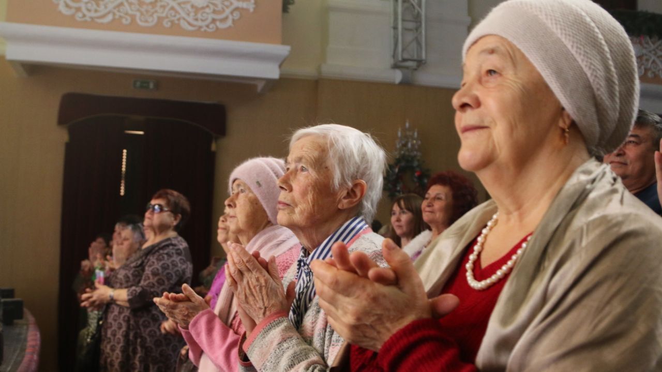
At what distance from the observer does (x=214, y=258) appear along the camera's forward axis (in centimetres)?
575

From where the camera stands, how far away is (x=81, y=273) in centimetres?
698

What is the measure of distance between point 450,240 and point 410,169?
292 inches

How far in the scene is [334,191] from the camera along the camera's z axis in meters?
1.96

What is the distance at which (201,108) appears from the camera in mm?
8484

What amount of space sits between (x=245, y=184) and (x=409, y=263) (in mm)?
1763

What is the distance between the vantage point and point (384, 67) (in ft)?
29.7

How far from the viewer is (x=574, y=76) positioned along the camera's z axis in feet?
3.61

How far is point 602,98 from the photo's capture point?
1114 millimetres

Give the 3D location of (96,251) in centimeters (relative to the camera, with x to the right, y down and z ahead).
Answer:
(-265, 74, 737)

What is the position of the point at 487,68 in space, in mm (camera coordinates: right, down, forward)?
(284, -213, 1188)

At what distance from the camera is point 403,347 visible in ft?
3.54

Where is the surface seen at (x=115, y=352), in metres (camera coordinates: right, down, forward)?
(-1.42, 1.09, 4.30)

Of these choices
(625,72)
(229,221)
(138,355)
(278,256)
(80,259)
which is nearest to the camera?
(625,72)

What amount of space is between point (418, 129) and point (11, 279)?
553 cm

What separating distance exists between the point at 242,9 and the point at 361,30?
71.3 inches

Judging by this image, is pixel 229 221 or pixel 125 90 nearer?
pixel 229 221

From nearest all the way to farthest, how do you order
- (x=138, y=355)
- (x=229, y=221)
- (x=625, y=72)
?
1. (x=625, y=72)
2. (x=229, y=221)
3. (x=138, y=355)

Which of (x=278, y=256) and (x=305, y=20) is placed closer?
(x=278, y=256)

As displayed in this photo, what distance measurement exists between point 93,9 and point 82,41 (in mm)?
397

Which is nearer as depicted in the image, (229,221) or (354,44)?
(229,221)

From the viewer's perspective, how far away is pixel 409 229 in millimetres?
4527

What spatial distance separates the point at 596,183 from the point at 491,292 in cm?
26
